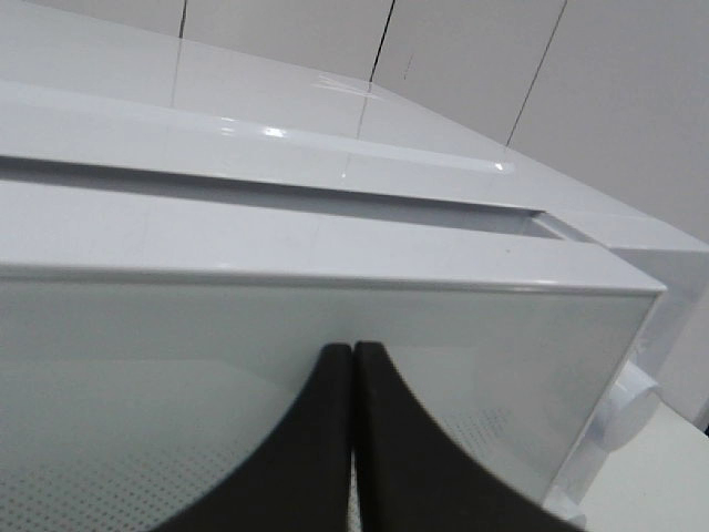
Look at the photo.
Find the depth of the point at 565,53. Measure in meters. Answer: About 0.590 m.
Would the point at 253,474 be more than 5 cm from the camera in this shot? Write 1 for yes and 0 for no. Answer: 1
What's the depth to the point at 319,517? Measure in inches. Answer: About 2.4 in.
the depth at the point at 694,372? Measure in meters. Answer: About 0.571 m.
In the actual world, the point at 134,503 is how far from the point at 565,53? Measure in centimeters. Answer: About 60.5 cm.
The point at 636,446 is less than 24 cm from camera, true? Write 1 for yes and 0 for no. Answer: 0
